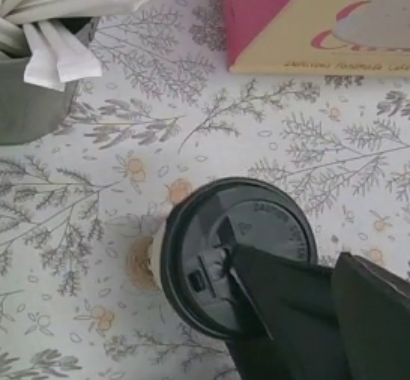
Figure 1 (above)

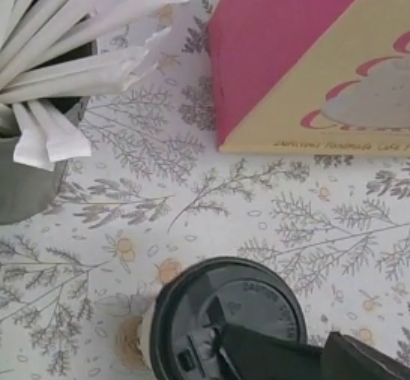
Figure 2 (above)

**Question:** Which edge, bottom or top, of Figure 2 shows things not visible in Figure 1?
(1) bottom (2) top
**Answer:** 2

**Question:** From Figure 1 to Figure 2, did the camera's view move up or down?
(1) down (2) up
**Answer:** 2

